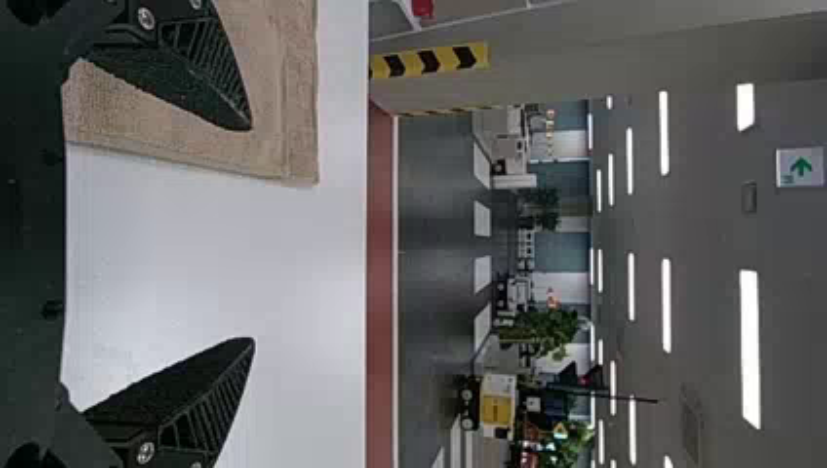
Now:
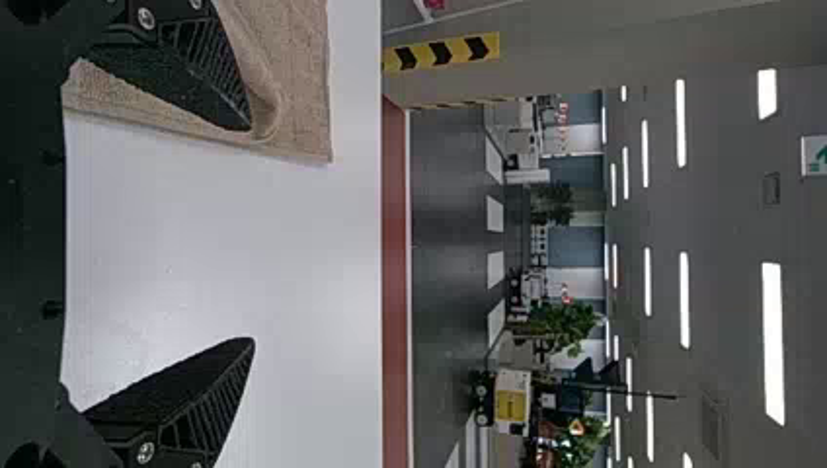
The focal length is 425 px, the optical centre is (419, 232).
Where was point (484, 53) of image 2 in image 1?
[472, 62]
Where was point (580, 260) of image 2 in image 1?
[565, 264]
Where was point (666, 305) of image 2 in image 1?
[649, 310]
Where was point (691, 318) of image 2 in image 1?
[673, 323]
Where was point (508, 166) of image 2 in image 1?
[495, 171]
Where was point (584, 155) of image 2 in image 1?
[570, 160]
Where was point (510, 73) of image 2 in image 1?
[497, 82]
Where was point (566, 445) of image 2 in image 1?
[551, 449]
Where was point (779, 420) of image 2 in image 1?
[754, 422]
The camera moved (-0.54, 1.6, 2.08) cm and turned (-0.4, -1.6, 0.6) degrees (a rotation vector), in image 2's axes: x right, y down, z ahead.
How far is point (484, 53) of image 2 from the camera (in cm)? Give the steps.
In image 1: (472, 62)
Lens distortion: small
Corrected for the turn = (472, 62) rotated by (0.4, 1.6, -0.6) degrees = (482, 57)
Shift in y = 57 - 53 = 4 px, too small to triangulate
Estimated depth ≈ 212.0 cm
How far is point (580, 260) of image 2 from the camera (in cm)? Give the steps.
In image 1: (565, 264)
Lens distortion: small
Corrected for the turn = (565, 264) rotated by (0.4, 1.6, -0.6) degrees = (579, 260)
Shift in x = 579 - 580 = -1 px, too small to triangulate
Estimated depth ≈ 977.4 cm
